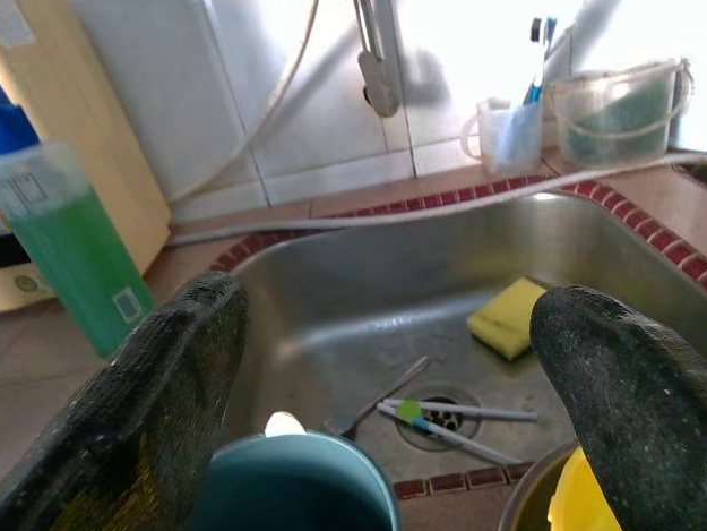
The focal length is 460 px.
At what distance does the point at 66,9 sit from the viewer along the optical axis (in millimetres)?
432

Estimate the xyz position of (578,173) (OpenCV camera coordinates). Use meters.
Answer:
(0.233, -0.095, 0.467)

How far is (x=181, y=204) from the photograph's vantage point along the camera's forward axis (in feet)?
1.909

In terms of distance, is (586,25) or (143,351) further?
(586,25)

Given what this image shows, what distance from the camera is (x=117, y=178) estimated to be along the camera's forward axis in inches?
17.41

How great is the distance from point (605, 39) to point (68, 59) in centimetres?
54.7

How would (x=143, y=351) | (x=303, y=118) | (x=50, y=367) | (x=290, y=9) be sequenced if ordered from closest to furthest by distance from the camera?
(x=143, y=351), (x=50, y=367), (x=290, y=9), (x=303, y=118)

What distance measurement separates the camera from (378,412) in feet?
1.581

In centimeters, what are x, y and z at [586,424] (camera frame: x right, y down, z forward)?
(4.3, 2.9, 8.3)

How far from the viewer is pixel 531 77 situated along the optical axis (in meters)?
0.451

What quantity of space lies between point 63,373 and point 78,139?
19.9 cm

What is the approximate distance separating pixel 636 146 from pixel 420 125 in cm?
22.9

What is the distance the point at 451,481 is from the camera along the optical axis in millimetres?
235

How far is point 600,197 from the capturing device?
447mm

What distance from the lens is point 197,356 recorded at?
0.073 metres

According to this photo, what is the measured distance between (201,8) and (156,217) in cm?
22.6

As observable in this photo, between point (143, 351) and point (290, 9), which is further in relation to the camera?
point (290, 9)
